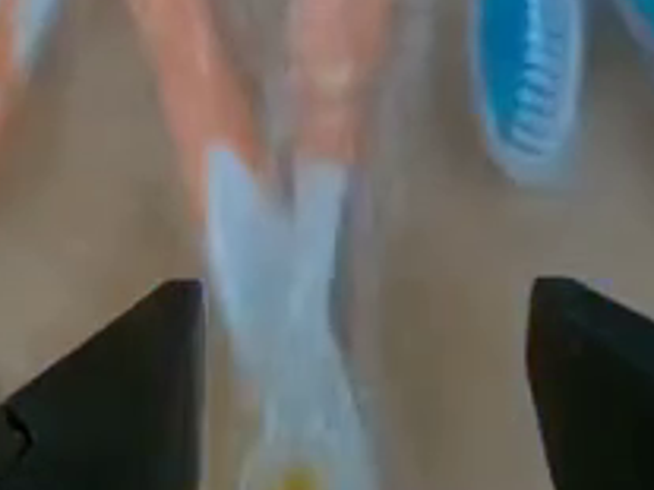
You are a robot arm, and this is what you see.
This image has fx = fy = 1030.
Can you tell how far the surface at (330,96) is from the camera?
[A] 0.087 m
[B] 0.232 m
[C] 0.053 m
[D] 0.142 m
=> D
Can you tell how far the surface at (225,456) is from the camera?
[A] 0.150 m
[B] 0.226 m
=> A
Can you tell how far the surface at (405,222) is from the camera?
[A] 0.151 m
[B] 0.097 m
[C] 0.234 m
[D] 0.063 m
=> A
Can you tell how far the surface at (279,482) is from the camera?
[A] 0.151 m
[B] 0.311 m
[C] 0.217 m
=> A
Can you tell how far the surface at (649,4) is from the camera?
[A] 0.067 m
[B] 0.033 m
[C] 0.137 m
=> C
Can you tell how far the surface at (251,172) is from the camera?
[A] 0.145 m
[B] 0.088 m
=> A
